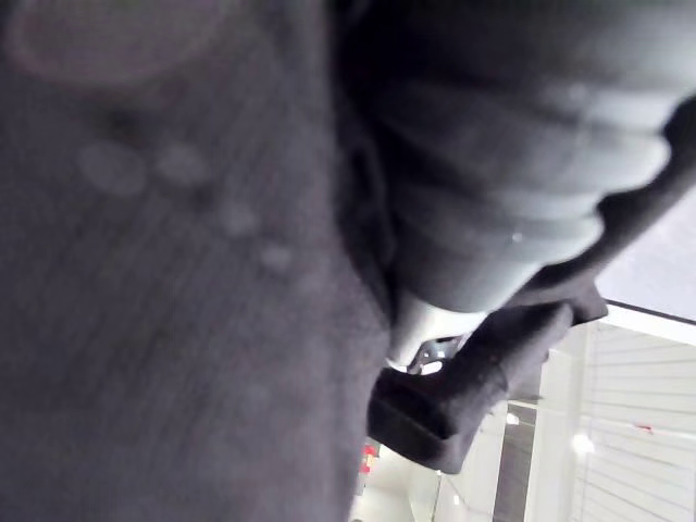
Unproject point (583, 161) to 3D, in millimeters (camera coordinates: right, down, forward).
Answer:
(30, -14, 44)

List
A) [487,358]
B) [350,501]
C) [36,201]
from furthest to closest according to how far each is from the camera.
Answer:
[487,358], [350,501], [36,201]

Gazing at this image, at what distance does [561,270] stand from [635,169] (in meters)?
0.031

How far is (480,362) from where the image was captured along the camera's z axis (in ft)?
0.352

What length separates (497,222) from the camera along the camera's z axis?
0.163 ft

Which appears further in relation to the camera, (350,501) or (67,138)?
(350,501)

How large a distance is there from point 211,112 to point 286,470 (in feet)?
0.166

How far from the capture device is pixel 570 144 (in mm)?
42

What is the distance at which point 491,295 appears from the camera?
5.9 cm

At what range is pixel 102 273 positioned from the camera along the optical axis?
0.124 feet

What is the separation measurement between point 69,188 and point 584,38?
5.9 centimetres

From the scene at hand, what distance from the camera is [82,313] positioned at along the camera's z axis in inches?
1.44

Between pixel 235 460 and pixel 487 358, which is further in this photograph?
pixel 487 358

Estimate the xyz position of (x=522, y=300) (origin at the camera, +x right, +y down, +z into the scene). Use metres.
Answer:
(0.038, 0.007, 0.076)

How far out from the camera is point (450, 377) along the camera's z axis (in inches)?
4.22

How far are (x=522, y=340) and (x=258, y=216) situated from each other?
108 millimetres

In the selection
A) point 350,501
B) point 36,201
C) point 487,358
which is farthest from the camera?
point 487,358

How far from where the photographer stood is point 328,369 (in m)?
0.054

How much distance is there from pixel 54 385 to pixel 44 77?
0.110 ft

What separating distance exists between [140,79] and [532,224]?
55 millimetres

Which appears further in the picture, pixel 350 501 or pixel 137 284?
pixel 350 501

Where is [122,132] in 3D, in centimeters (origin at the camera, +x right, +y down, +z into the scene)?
(-2.8, -1.6, 3.9)

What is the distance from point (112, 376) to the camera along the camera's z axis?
1.45 inches
